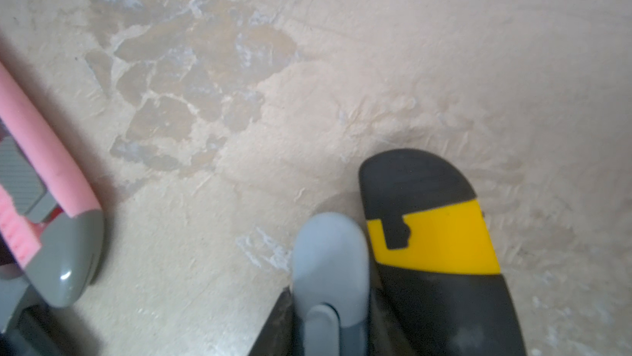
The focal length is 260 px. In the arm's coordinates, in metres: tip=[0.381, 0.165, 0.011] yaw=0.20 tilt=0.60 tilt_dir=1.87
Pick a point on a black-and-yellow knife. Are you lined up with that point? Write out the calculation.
Black-and-yellow knife: at (432, 238)
Spot straight below the gripper: (331, 311)
Error right in the image: about 0.033 m
Error up in the image: about 0.026 m
Image right, in the arm's axes = (cos(yaw), sin(yaw)) = (cos(0.20), sin(0.20)) = (0.980, 0.199)
Image up, in the arm's axes = (-sin(yaw), cos(yaw)) = (-0.199, 0.980)
Move = error right * image right + error up * image up = 0.033 * (0.980, 0.199) + 0.026 * (-0.199, 0.980) = (0.027, 0.032) m
Target = tip + move = (0.381, 0.165) + (0.027, 0.032) = (0.408, 0.197) m
Length of the move = sqrt(0.027^2 + 0.032^2) = 0.042 m
Lined up (within 0.02 m)? 0.042 >= 0.02, so no
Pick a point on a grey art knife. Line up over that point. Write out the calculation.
Grey art knife: at (328, 251)
Spot straight below the gripper: (331, 311)
Error right in the image: about -0.001 m
Error up in the image: about 0.022 m
Image right, in the arm's axes = (cos(yaw), sin(yaw)) = (cos(0.20), sin(0.20)) = (0.980, 0.199)
Image up, in the arm's axes = (-sin(yaw), cos(yaw)) = (-0.199, 0.980)
Move = error right * image right + error up * image up = -0.001 * (0.980, 0.199) + 0.022 * (-0.199, 0.980) = (-0.005, 0.021) m
Target = tip + move = (0.381, 0.165) + (-0.005, 0.021) = (0.376, 0.186) m
Length of the move = sqrt((-0.005)^2 + 0.021^2) = 0.022 m
Already lined up (within 0.02 m)? 0.022 >= 0.02, so no
